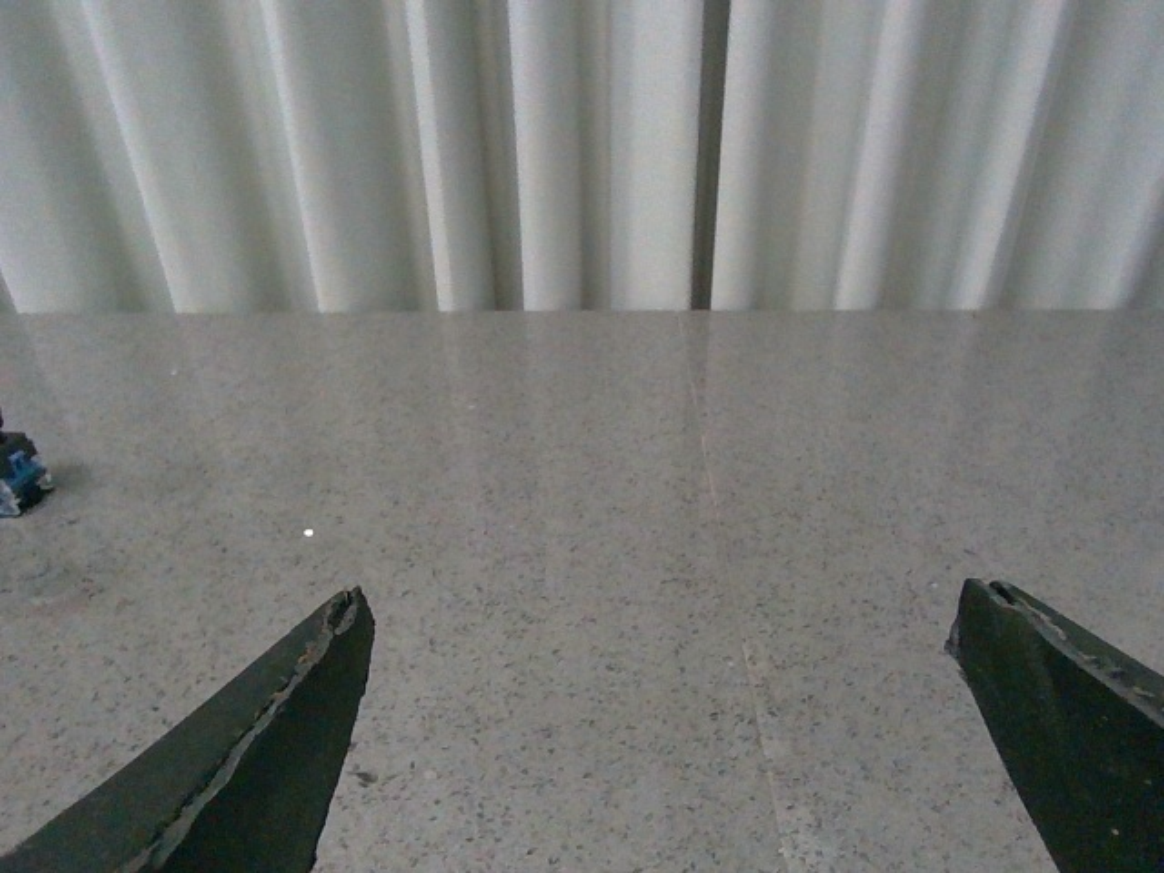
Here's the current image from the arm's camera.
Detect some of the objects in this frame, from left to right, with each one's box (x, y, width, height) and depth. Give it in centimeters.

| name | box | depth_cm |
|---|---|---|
| white corrugated curtain | [0, 0, 1164, 313] | 63.6 |
| black and blue object | [0, 411, 53, 106] | 40.0 |

